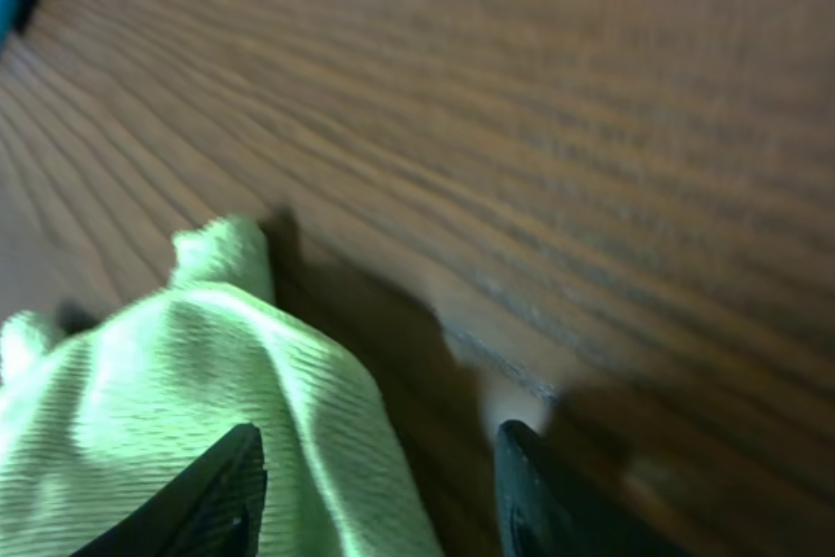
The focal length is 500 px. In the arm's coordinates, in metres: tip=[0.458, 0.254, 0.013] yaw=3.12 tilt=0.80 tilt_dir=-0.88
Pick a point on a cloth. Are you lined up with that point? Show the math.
Cloth: at (118, 399)
Spot straight below the gripper: (405, 449)
Offset right in the picture ≈ -0.072 m
Offset up in the picture ≈ 0.006 m
Picture right, in the arm's axes = (cos(yaw), sin(yaw)) = (cos(3.12), sin(3.12)) = (-1.000, 0.022)
Picture up, in the arm's axes = (-sin(yaw), cos(yaw)) = (-0.022, -1.000)
Move = offset right · picture right + offset up · picture up = -0.072 · (-1.000, 0.022) + 0.006 · (-0.022, -1.000) = (0.072, -0.008) m
Goal = tip + move = (0.458, 0.254) + (0.072, -0.008) = (0.530, 0.246) m
Length of the move = √(0.072² + (-0.008)²) = 0.072 m
Lined up (within 0.02 m)? 0.072 ≥ 0.02, so no
